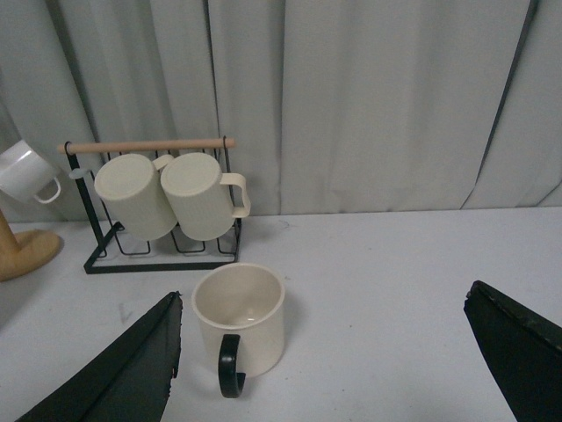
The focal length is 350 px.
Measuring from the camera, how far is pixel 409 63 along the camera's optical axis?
1.597ft

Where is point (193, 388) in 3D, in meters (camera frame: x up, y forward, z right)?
(-0.178, 0.358, -0.091)

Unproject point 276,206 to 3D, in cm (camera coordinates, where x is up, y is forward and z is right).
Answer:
(1.6, 63.2, -0.9)

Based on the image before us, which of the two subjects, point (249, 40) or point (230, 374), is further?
point (249, 40)

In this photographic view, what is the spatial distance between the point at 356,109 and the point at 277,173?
0.160 meters

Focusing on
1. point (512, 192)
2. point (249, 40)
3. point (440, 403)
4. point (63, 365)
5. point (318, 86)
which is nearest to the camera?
point (440, 403)

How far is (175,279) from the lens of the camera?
0.502m

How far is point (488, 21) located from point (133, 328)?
0.559 metres

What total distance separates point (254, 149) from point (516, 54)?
0.398 m

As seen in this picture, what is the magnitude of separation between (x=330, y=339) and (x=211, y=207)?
0.705 ft

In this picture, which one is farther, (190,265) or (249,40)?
(190,265)

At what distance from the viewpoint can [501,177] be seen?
59.6 centimetres

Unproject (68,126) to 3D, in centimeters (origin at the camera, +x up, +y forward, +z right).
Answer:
(13.4, 52.0, -32.0)

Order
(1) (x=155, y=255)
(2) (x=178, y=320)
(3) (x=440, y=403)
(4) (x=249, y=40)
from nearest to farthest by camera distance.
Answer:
1. (2) (x=178, y=320)
2. (3) (x=440, y=403)
3. (4) (x=249, y=40)
4. (1) (x=155, y=255)

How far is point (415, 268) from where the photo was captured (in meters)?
0.513

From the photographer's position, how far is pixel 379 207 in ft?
2.109

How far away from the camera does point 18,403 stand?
34.8cm

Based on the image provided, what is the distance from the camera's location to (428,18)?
45.6 cm

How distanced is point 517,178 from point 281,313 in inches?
19.80

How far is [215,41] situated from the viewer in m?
0.458

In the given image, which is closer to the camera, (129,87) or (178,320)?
(178,320)

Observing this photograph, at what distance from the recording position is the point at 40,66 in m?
0.469

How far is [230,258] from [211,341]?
205 millimetres
